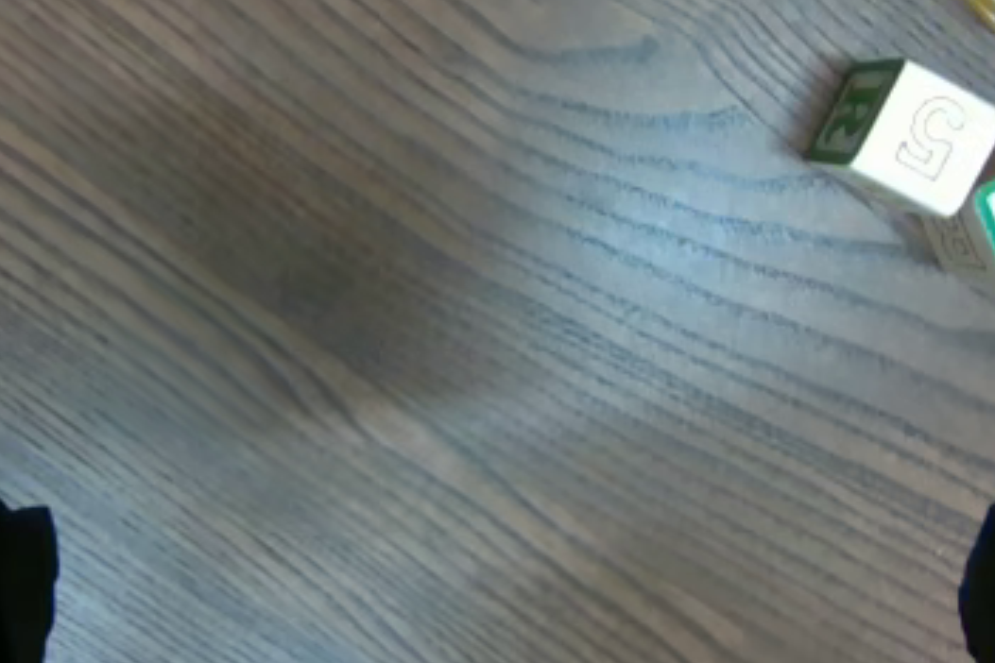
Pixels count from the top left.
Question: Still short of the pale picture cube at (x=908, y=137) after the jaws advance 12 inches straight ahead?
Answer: No.

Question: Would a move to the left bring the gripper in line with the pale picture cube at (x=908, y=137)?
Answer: No.

